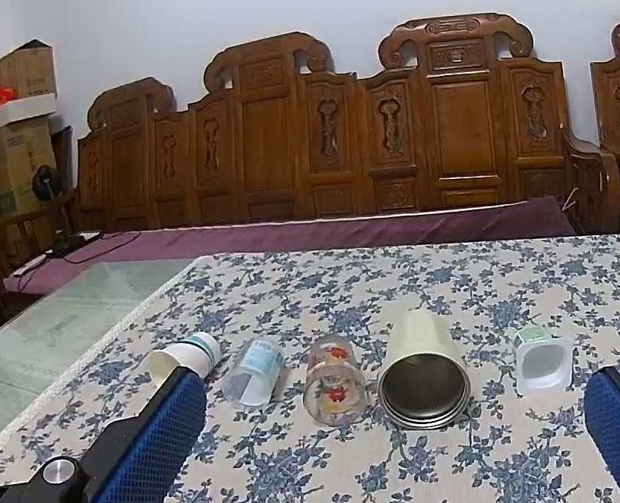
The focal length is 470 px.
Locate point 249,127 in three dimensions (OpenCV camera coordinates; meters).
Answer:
(-0.238, -0.466, 1.724)

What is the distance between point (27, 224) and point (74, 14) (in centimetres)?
105.7

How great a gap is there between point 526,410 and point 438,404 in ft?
0.306

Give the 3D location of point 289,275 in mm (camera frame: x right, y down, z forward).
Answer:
(-40, 45, 893)

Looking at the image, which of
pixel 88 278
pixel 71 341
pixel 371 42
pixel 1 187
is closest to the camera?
pixel 71 341

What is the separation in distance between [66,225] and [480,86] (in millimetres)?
1894

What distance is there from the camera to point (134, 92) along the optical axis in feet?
6.249

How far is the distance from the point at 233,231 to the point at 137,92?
0.850 metres

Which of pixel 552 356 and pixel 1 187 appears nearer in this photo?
pixel 552 356

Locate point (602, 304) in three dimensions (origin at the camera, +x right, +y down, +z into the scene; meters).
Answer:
(0.411, 0.079, 0.567)

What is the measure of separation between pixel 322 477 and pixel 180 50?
72.18 inches

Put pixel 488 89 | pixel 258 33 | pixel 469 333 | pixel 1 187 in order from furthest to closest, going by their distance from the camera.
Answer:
pixel 1 187, pixel 258 33, pixel 488 89, pixel 469 333

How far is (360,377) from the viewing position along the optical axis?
1.585 feet

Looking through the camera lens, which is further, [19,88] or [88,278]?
[19,88]

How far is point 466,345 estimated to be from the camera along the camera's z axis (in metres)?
0.564

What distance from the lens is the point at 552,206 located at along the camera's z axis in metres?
1.285

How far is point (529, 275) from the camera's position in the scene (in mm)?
703

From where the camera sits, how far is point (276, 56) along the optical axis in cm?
163.2

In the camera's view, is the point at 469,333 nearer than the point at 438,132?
Yes

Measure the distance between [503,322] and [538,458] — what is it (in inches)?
10.20

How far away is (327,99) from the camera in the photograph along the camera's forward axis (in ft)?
5.250

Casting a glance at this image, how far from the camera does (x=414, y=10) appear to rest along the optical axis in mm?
1437

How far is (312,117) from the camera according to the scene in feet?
5.340
